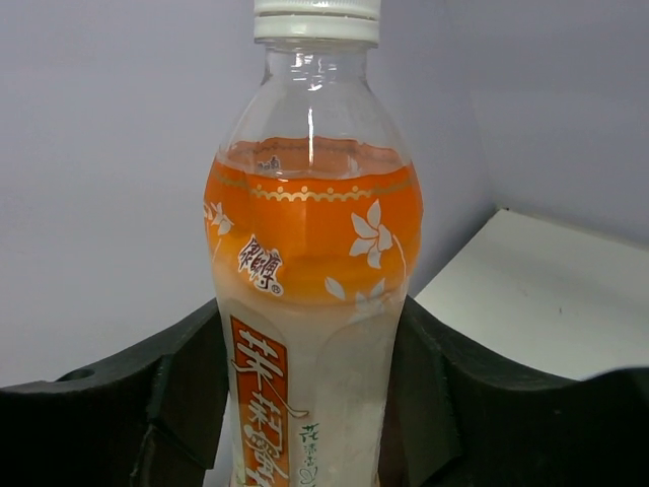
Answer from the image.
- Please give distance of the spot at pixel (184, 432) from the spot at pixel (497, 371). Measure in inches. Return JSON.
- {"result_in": 2.7}
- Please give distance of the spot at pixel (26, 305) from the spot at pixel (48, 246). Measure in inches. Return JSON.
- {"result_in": 2.4}
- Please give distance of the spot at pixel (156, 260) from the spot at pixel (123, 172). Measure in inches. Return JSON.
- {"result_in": 3.8}
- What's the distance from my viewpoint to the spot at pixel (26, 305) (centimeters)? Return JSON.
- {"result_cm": 36.9}
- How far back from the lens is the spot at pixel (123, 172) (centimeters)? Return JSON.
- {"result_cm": 37.7}
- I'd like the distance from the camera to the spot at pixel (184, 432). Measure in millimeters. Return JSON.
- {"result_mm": 89}
